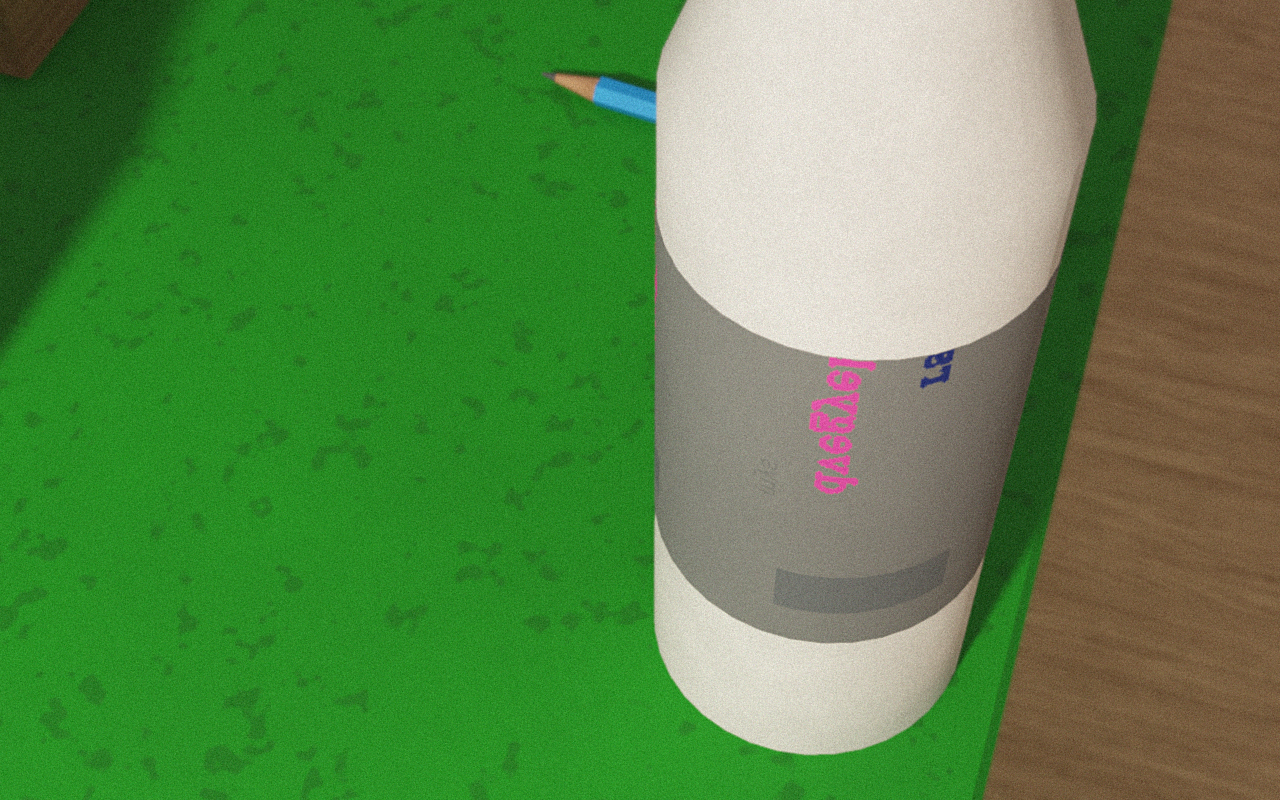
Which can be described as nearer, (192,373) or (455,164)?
(192,373)

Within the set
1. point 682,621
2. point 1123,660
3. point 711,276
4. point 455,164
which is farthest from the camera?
point 1123,660

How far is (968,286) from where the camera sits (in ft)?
0.811

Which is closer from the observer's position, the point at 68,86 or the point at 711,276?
the point at 711,276

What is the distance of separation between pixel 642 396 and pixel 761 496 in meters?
0.114

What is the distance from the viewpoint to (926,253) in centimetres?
23.9

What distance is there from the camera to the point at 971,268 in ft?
0.802

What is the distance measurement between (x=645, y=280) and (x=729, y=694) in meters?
0.115

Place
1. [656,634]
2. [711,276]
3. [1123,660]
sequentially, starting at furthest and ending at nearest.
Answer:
[1123,660]
[656,634]
[711,276]

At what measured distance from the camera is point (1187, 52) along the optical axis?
139.8 centimetres

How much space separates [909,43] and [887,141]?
13mm

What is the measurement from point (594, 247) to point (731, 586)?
5.29 inches

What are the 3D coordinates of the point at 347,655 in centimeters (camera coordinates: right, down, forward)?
(-5.6, 4.9, 36.0)

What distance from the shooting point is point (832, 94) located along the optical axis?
0.228m

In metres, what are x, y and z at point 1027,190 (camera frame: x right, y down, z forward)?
(0.050, -0.027, 0.240)

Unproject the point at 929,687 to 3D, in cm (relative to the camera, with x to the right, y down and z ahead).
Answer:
(5.3, 5.3, 34.3)

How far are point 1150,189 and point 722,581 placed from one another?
3.512ft

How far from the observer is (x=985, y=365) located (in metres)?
0.264

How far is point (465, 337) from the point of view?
1.341ft

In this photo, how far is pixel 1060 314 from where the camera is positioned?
412 mm

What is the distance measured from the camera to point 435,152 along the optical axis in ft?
1.458
